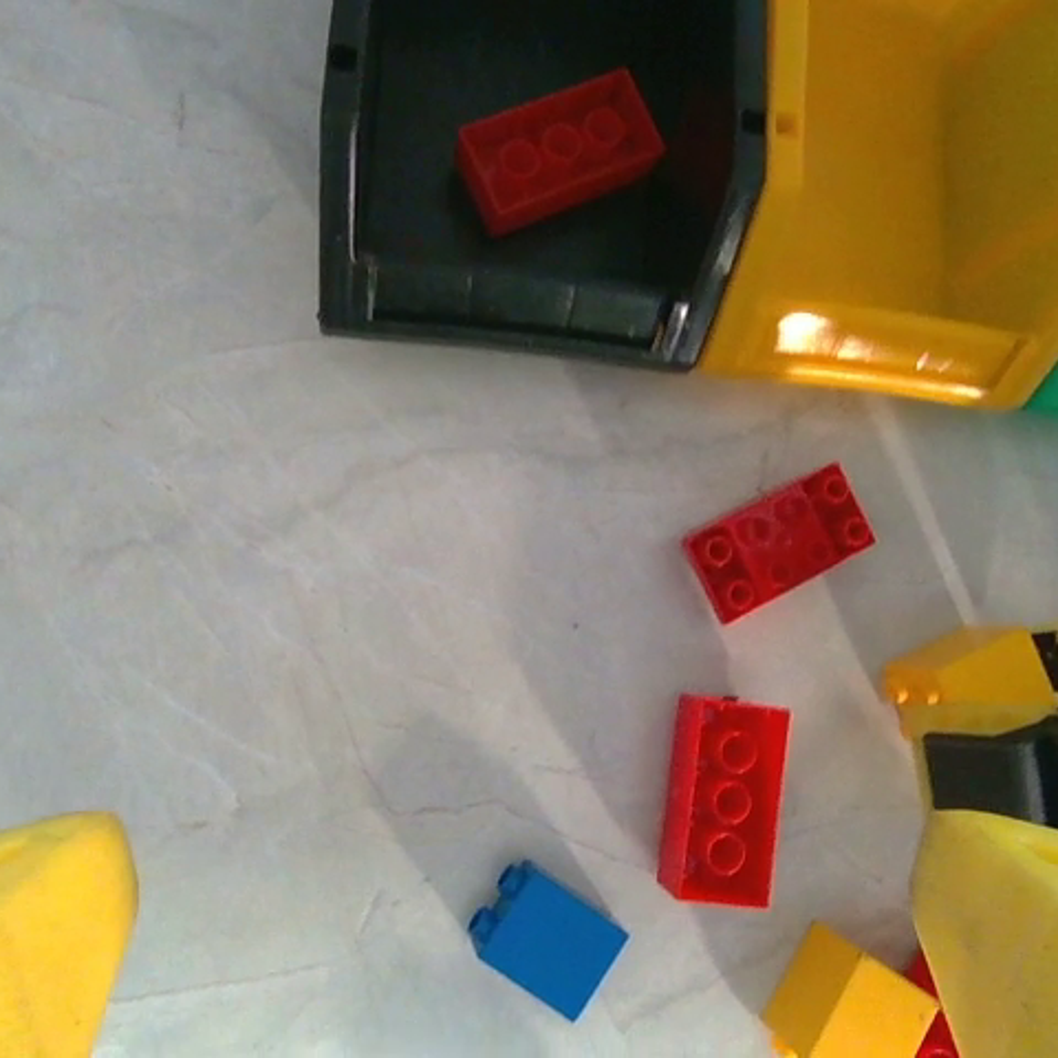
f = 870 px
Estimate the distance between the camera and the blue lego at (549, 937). 26.9 cm.
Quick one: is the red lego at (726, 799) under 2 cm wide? No.
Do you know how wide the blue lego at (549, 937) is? 4.2 cm.
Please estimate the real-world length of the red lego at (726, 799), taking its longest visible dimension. 6.5 cm.
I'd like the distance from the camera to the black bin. 26.1 cm.
